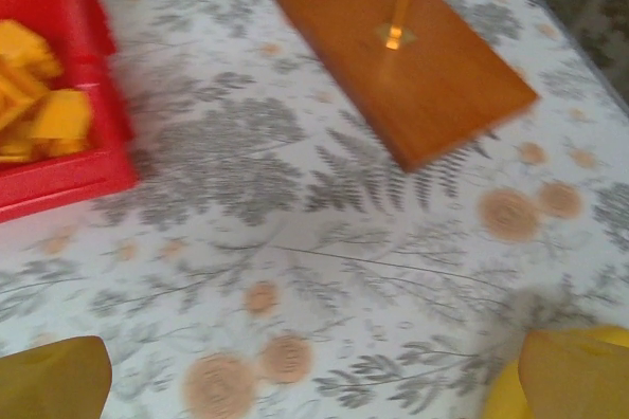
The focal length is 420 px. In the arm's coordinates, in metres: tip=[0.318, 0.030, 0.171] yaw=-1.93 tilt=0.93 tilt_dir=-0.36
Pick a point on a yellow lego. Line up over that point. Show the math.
Yellow lego: pixel (6, 39)
Where the gripper would land: (313, 394)
Offset right in the picture ≈ -0.218 m
Offset up in the picture ≈ 0.233 m
Picture right, in the arm's axes = (cos(yaw), sin(yaw)) = (cos(-1.93), sin(-1.93)) = (-0.352, -0.936)
Picture up, in the arm's axes = (-sin(yaw), cos(yaw)) = (0.936, -0.352)
Move = offset right × picture right + offset up × picture up = -0.218 × (-0.352, -0.936) + 0.233 × (0.936, -0.352) = (0.295, 0.122) m
New position = tip + move = (0.318, 0.030) + (0.295, 0.122) = (0.613, 0.152) m
Length of the move = √(0.295² + 0.122²) = 0.319 m
Lined up already (within 0.02 m)? 0.319 ≥ 0.02, so no
